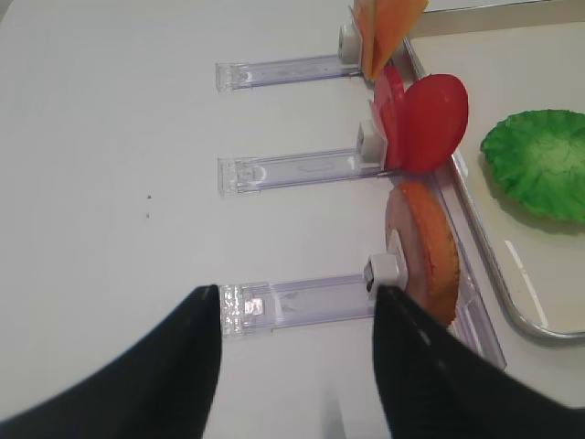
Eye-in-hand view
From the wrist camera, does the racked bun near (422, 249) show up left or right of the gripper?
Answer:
Right
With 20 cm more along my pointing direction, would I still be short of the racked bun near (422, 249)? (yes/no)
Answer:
No
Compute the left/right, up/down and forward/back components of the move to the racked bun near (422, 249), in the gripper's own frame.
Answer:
Right by 7.1 cm / down by 4.5 cm / forward by 11.6 cm
